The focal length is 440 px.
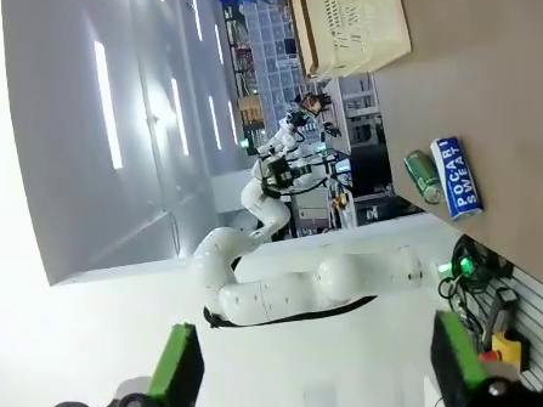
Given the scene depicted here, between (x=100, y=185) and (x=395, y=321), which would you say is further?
(x=100, y=185)

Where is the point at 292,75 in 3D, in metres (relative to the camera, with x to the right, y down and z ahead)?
(0.288, -1.787, 6.032)

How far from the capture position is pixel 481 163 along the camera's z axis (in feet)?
1.92

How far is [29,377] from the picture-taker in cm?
213.1

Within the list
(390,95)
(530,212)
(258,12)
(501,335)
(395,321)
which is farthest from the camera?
(258,12)

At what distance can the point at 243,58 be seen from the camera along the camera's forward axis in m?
6.23

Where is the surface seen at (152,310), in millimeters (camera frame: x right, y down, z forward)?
(-546, 492, 1949)

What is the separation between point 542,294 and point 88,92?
2729 millimetres

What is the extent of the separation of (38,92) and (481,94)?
2.20 metres

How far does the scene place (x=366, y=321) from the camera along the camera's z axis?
188.7 cm

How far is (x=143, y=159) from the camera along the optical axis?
3478 mm

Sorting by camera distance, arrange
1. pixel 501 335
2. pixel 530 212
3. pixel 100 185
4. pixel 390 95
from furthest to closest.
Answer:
pixel 100 185
pixel 390 95
pixel 501 335
pixel 530 212

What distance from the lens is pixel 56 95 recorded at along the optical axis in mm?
2255

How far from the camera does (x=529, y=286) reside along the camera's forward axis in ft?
2.29

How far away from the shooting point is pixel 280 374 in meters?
1.97

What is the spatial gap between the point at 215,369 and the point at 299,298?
1175mm

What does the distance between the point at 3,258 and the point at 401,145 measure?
1.98m

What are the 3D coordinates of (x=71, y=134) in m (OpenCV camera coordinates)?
(-1.167, -0.397, 2.381)

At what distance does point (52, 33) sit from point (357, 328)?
7.495 ft

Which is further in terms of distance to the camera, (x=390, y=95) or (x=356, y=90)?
(x=356, y=90)

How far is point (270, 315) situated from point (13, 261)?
1597 mm

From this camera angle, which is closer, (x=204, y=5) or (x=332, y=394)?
(x=332, y=394)

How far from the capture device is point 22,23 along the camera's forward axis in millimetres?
1929
